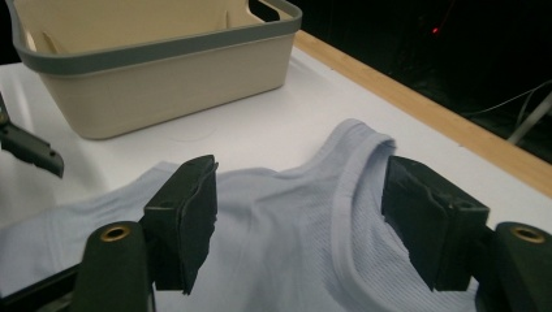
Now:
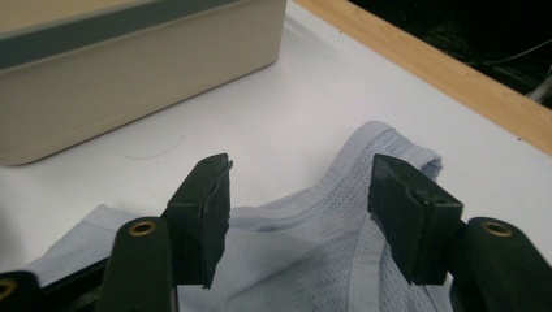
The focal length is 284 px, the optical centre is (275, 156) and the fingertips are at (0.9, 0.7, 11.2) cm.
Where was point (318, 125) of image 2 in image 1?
[313, 128]
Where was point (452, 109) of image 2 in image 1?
[413, 124]
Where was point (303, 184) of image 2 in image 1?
[301, 162]
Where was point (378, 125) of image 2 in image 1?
[353, 121]
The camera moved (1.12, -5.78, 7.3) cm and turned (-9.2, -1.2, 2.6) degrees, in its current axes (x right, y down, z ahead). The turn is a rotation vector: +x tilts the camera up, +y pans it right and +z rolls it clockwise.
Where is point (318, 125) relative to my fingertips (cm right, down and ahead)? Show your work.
Same point in image 1: (313, 128)
Lens distortion: small
With the camera's turn undone = (313, 128) rotated by (9.2, 1.2, -2.6) degrees = (318, 79)
Shift in y = 79 - 125 = -46 px
Pixels from centre = 79 - 156 = -77 px
Depth = (focal length × move down - pixels from centre × move ahead) / shift = (284 × (-5.78) - (-77) × 7.3) / (-46) = (-1641.52 - (-562.1)) / (-46) = -1079.42 / (-46) = 23.5 cm
Right of the camera = (x - centre x) × depth / focal length = (318 - 275) × 23.5 / 284 = 3.6 cm
Down from the camera = (y - centre y) × depth / focal length = (125 - 156) × 23.5 / 284 = -2.6 cm
From the fingertips = (right, down, depth) - fingertips = (3.6, -2.6, 23.5) - (0.9, 0.7, 11.2) = (2.7, -3.3, 12.3) cm
Between the fingers? no
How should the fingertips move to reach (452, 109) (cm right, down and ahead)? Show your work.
Same point in image 1: (413, 124)
Lens distortion: small
With the camera's turn undone = (413, 124) rotated by (9.2, 1.2, -2.6) degrees = (423, 69)
Shift in y = 69 - 109 = -40 px
Pixels from centre = 69 - 156 = -87 px
Depth = (focal length × move down - pixels from centre × move ahead) / shift = (284 × (-5.78) - (-87) × 7.3) / (-40) = (-1641.52 - (-635.1)) / (-40) = -1006.42 / (-40) = 25.2 cm
Right of the camera = (x - centre x) × depth / focal length = (452 - 275) × 25.2 / 284 = 15.7 cm
Down from the camera = (y - centre y) × depth / focal length = (109 - 156) × 25.2 / 284 = -4.2 cm
From the fingertips = (right, down, depth) - fingertips = (15.7, -4.2, 25.2) - (0.9, 0.7, 11.2) = (14.8, -4.9, 14.0) cm
Between the fingers? no
